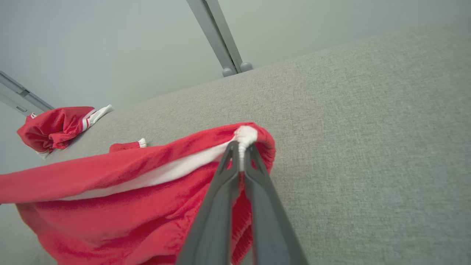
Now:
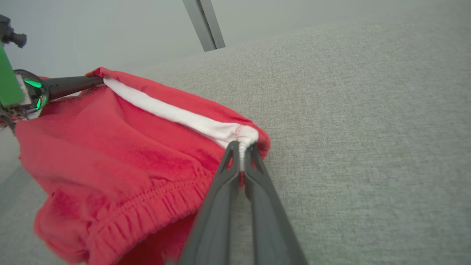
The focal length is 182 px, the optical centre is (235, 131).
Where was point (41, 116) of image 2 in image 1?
hidden
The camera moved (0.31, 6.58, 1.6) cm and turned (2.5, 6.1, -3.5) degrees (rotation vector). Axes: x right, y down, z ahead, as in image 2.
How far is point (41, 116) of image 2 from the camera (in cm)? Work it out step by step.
Same point in image 1: hidden, so can't triangulate
Depth by eye ≈ 21.6 cm
